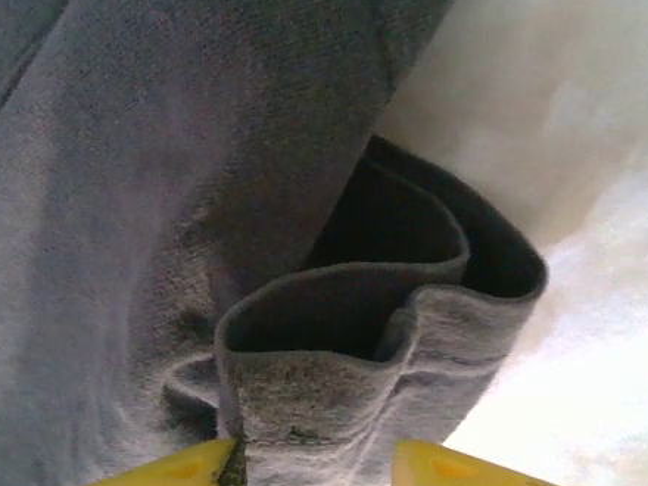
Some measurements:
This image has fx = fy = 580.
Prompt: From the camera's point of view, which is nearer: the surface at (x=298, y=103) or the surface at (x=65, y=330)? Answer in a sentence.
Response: Of the surface at (x=298, y=103) and the surface at (x=65, y=330), the camera is closer to the surface at (x=298, y=103).

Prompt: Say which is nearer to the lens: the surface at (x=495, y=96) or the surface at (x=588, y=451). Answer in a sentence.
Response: Between the surface at (x=588, y=451) and the surface at (x=495, y=96), the nearer to the camera turns out to be the surface at (x=495, y=96).

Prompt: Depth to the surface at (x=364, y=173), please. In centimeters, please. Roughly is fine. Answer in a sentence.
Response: Relative to the camera, the surface at (x=364, y=173) sits at a depth of 12 cm.

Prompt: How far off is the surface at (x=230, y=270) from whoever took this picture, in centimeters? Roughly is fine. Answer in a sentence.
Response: The estimated depth of the surface at (x=230, y=270) from the camera is 11 cm.

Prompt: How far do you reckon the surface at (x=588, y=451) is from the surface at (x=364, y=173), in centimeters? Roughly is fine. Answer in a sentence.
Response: From the surface at (x=588, y=451) to the surface at (x=364, y=173) it is 9 cm.

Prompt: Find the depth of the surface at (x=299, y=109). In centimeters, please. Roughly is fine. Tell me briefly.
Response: The camera depth at the surface at (x=299, y=109) is 10 cm.

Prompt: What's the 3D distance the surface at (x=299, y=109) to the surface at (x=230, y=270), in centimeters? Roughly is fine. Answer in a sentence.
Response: Measured in 3D, the distance from the surface at (x=299, y=109) to the surface at (x=230, y=270) is 3 cm.

